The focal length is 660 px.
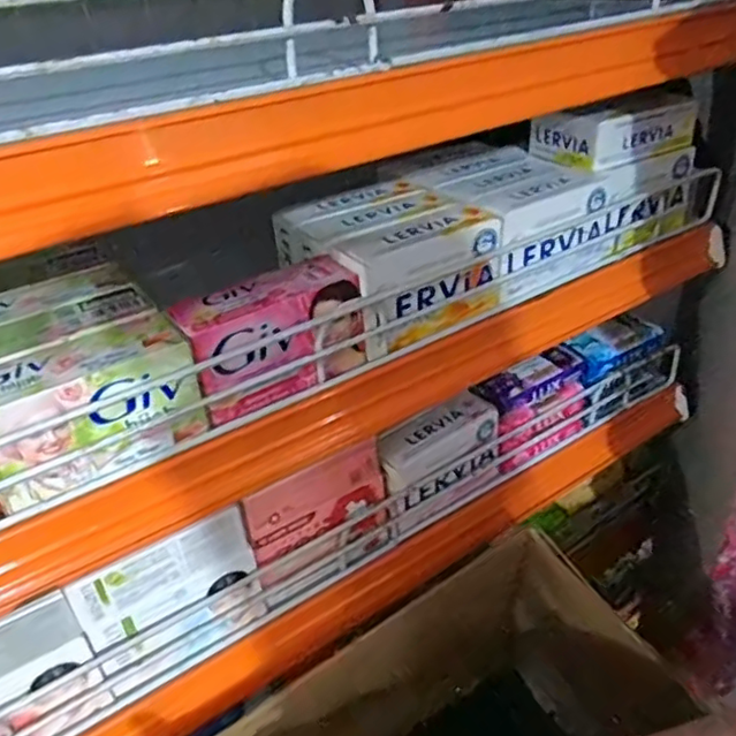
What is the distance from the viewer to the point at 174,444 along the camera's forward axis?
1.033ft

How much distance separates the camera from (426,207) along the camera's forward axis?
1.270 feet

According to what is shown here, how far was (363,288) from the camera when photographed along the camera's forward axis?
0.343 m

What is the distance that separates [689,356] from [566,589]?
0.272 metres

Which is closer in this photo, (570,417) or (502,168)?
(502,168)

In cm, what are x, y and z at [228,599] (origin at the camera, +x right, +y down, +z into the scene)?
(-8.0, 13.3, 39.2)

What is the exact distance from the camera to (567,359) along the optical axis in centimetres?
49.9

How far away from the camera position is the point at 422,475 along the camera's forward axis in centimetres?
44.4

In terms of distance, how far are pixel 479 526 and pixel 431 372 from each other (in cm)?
16.0

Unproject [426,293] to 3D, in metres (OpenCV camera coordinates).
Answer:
(0.033, -0.042, 0.368)

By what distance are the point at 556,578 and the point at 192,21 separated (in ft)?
1.764

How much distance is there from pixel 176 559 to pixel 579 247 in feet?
1.001

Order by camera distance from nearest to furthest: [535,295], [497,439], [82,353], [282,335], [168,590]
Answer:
[82,353], [282,335], [168,590], [535,295], [497,439]

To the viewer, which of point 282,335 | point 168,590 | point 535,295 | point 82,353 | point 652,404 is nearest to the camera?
point 82,353

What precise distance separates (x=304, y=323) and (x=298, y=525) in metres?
0.138

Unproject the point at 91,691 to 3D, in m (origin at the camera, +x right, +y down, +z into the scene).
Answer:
(-0.147, 0.172, 0.365)

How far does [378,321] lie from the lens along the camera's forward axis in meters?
0.357

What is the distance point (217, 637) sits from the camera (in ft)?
1.329

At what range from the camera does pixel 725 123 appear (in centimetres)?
52.8

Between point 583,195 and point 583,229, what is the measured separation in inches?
0.90

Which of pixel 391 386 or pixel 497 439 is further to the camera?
pixel 497 439

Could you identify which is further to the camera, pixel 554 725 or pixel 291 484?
pixel 554 725

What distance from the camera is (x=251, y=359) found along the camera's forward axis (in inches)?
12.72
